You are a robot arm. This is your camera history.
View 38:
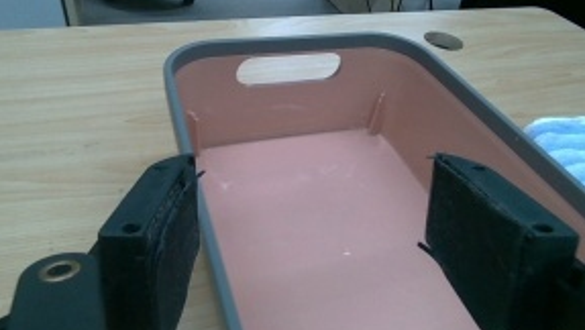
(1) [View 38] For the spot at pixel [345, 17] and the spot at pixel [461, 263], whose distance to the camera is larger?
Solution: the spot at pixel [345, 17]
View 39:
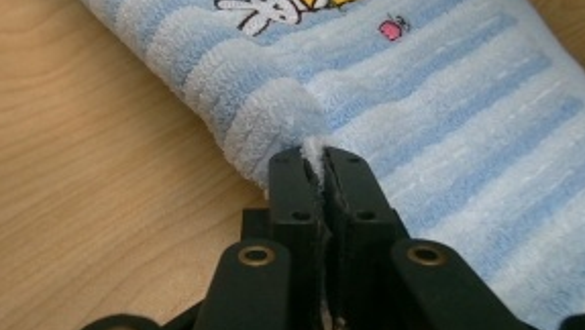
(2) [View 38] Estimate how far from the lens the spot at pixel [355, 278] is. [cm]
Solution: approximately 27.9 centimetres
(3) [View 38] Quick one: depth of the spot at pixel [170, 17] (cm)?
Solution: approximately 178.4 centimetres
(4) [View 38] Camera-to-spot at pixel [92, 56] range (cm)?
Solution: approximately 43.4 centimetres
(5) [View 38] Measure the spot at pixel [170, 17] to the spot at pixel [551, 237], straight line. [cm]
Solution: approximately 190.1 centimetres
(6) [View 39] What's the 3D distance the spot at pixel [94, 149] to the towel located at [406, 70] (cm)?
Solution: approximately 11.6 centimetres
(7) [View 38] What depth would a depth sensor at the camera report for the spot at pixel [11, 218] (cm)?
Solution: approximately 27.7 centimetres
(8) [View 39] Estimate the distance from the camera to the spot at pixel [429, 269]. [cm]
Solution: approximately 6.9 centimetres
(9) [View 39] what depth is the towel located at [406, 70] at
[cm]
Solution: approximately 17.1 centimetres
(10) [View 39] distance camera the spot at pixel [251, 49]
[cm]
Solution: approximately 12.7 centimetres
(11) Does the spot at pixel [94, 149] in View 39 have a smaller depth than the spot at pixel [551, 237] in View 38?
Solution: no
